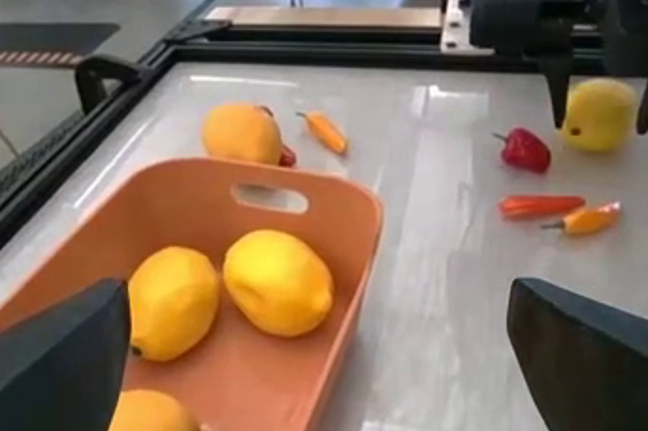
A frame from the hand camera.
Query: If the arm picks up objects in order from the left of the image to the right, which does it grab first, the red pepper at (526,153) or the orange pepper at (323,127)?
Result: the orange pepper
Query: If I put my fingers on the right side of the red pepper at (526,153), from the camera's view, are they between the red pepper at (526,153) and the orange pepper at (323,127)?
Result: no
